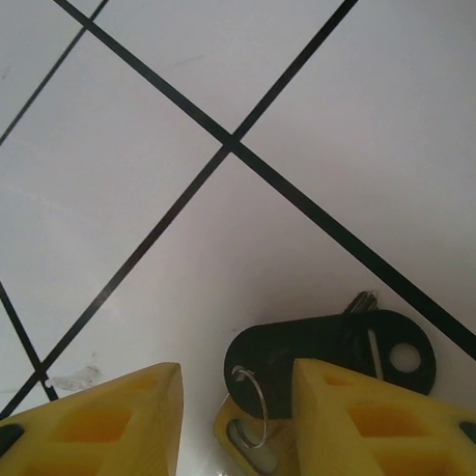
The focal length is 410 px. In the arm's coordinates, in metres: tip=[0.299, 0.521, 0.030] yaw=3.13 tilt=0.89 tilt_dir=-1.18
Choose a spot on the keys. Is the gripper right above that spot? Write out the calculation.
Keys: at (312, 346)
Going straight down, the gripper lands at: (253, 381)
Error right in the image ≈ 0.015 m
Error up in the image ≈ 0.007 m
Image right, in the arm's axes = (cos(yaw), sin(yaw)) = (cos(3.13), sin(3.13)) = (-1.000, 0.012)
Image up, in the arm's axes = (-sin(yaw), cos(yaw)) = (-0.012, -1.000)
Move = error right × image right + error up × image up = 0.015 × (-1.000, 0.012) + 0.007 × (-0.012, -1.000) = (-0.015, -0.007) m
Target = tip + move = (0.299, 0.521) + (-0.015, -0.007) = (0.284, 0.514) m
Distance to move = √((-0.015)² + (-0.007)²) = 0.017 m
Lined up (within 0.02 m)? 0.017 < 0.02, so yes
